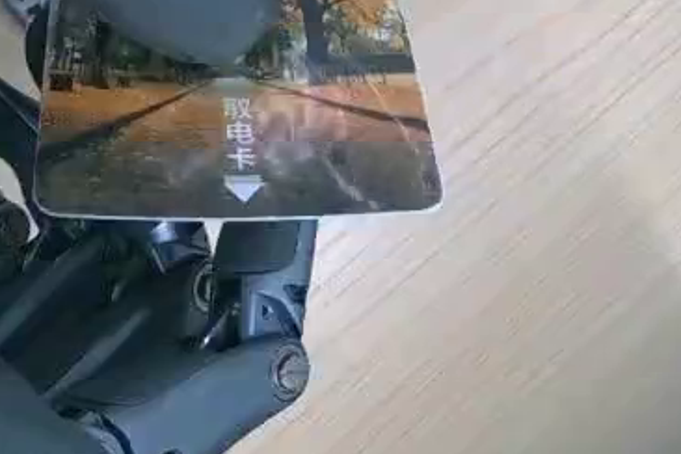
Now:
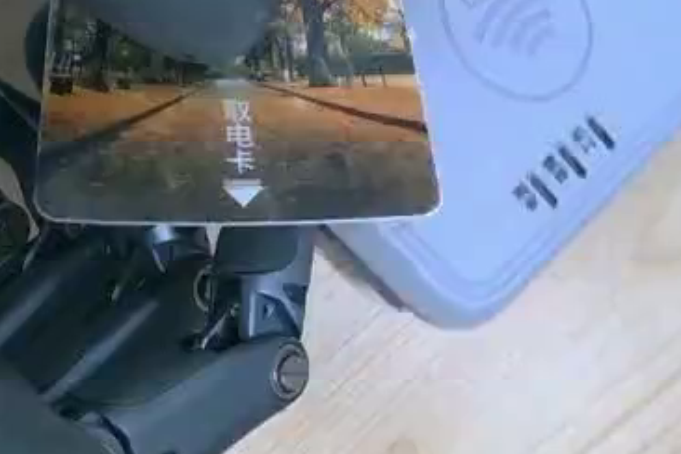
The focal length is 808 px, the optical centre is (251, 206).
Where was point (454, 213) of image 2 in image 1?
hidden
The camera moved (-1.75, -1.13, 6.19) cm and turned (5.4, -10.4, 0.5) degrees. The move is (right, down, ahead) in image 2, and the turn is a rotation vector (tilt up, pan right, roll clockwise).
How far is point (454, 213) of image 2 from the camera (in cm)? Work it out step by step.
Match in image 1: hidden, so can't triangulate
Depth ≈ 15.3 cm
